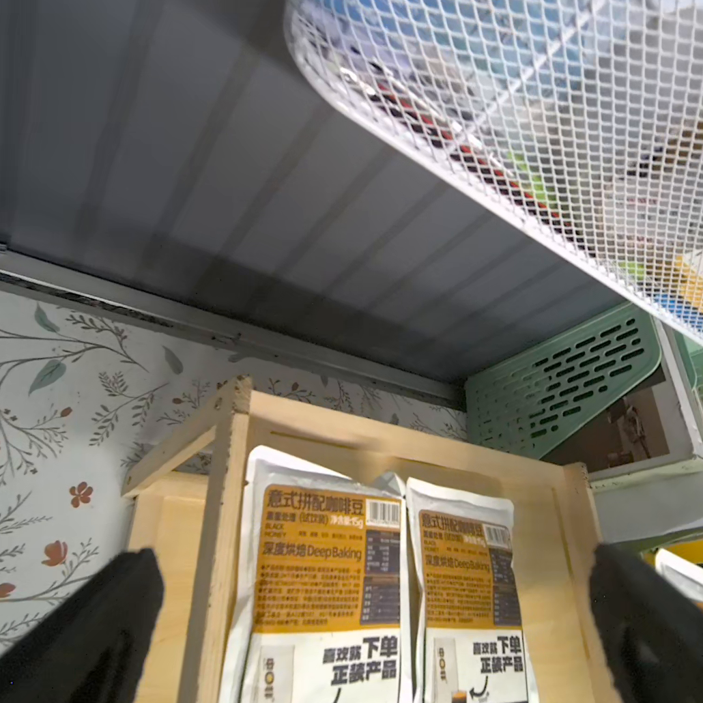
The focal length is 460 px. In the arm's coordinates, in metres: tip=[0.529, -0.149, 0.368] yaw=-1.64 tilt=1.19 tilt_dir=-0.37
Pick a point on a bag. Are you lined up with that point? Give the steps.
Bag: at (317, 656)
Where the gripper would land if it went straight down: (76, 638)
Offset right in the image ≈ 0.060 m
Offset up in the image ≈ -0.012 m
Image right, in the arm's axes = (cos(yaw), sin(yaw)) = (cos(-1.64), sin(-1.64)) = (-0.069, -0.998)
Image up, in the arm's axes = (-sin(yaw), cos(yaw)) = (0.998, -0.069)
Move = offset right × image right + offset up × image up = 0.060 × (-0.069, -0.998) + (-0.012) × (0.998, -0.069) = (-0.016, -0.059) m
Goal = tip + move = (0.529, -0.149) + (-0.016, -0.059) = (0.513, -0.208) m
Distance to move = √((-0.016)² + (-0.059)²) = 0.061 m
Lined up (within 0.02 m)? 0.061 ≥ 0.02, so no
